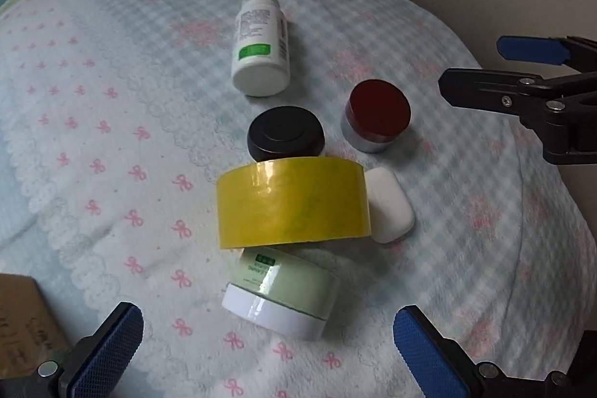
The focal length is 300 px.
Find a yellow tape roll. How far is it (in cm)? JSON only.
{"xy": [294, 199], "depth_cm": 14.4}
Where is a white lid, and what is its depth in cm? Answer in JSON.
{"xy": [260, 311], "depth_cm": 16.0}
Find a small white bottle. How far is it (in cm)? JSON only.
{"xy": [260, 57], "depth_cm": 20.7}
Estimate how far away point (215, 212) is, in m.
0.228
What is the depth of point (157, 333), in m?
0.207
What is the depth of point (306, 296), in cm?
16.2
